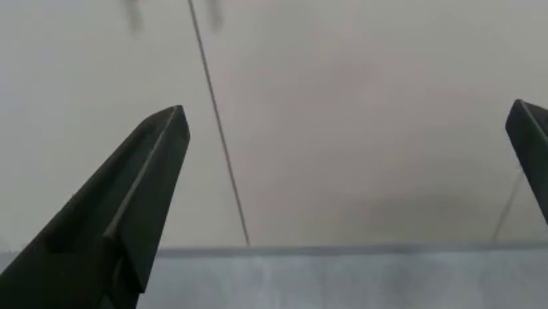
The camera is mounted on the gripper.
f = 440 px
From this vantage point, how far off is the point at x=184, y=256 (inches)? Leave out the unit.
34.0
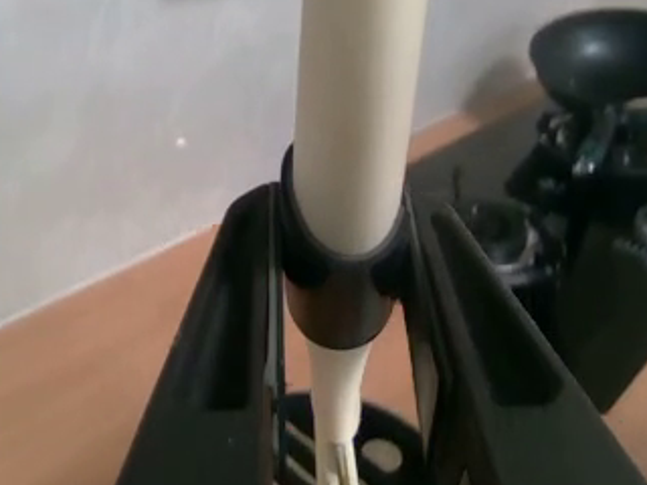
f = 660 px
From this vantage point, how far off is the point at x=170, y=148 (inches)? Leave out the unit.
29.0
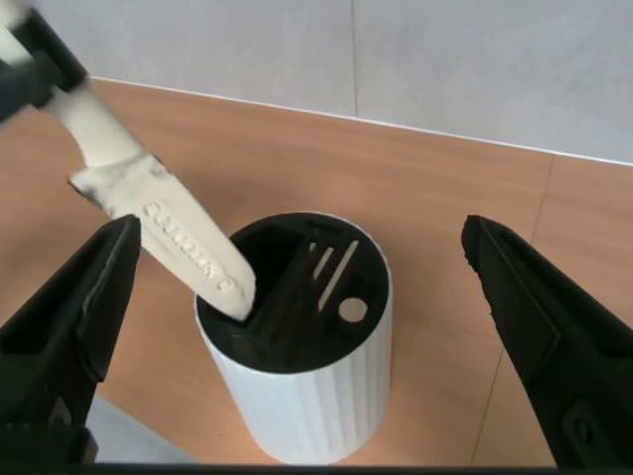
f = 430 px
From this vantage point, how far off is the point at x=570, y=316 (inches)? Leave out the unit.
3.7
